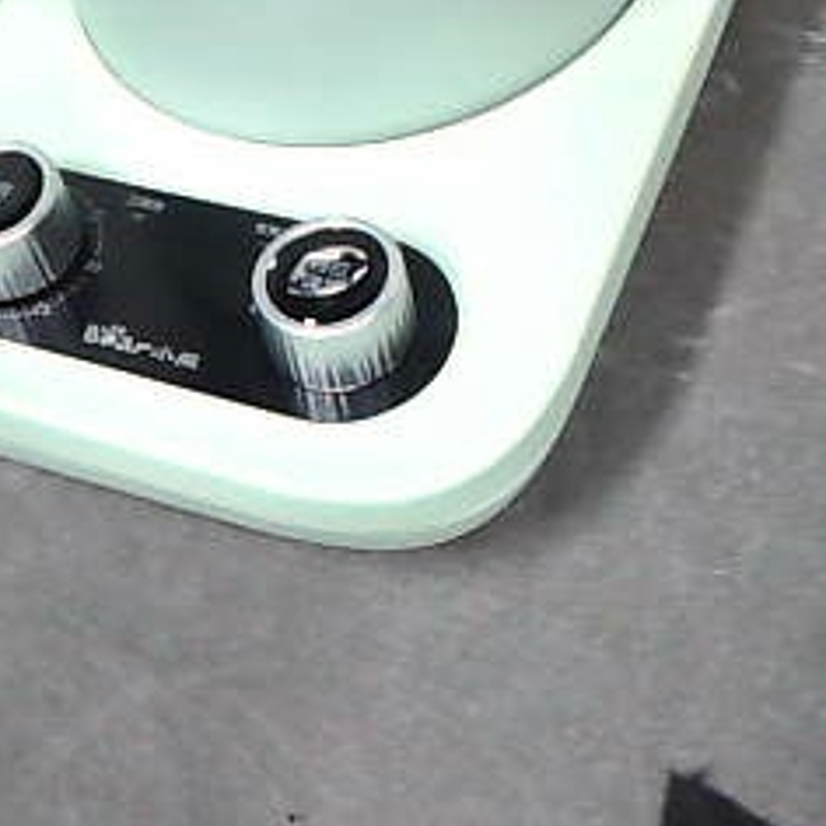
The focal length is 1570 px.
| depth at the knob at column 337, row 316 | 33 centimeters |
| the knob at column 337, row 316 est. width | 3 centimeters |
